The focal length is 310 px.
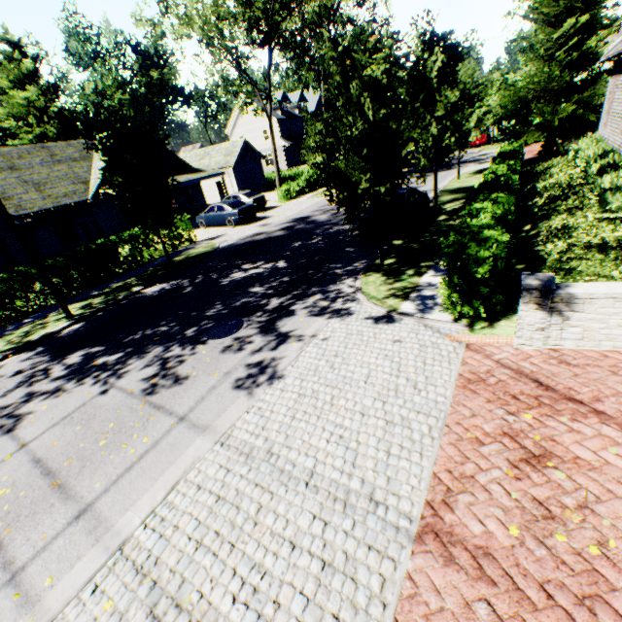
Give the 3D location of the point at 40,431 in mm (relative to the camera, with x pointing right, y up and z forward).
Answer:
(-5514, -2465, 6336)

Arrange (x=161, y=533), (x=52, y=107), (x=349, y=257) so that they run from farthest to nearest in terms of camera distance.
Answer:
(x=52, y=107), (x=349, y=257), (x=161, y=533)

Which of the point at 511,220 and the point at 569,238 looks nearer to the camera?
the point at 511,220

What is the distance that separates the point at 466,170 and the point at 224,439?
1041 inches

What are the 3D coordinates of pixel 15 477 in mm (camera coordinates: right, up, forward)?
(-5130, -2889, 5391)

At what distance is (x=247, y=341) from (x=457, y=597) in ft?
20.0

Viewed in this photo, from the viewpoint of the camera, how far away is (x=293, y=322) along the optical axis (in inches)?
328

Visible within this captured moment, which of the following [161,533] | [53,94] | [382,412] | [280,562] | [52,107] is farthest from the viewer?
[53,94]

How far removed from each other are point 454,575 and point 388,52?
9395mm

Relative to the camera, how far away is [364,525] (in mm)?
3729

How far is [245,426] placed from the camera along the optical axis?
5.41 metres

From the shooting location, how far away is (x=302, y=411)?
5.43 m

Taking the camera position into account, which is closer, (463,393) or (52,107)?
(463,393)

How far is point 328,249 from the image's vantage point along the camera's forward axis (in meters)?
13.3

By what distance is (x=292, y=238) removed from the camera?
626 inches

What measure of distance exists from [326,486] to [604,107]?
19.7 m

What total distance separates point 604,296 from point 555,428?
221cm

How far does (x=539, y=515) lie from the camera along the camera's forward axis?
335cm

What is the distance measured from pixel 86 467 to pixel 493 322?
8182 mm

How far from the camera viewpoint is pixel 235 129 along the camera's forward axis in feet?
166

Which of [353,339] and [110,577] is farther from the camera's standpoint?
[353,339]

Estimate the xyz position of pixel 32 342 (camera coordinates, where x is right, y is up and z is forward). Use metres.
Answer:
(-9.15, -1.04, 10.22)

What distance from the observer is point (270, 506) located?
161 inches
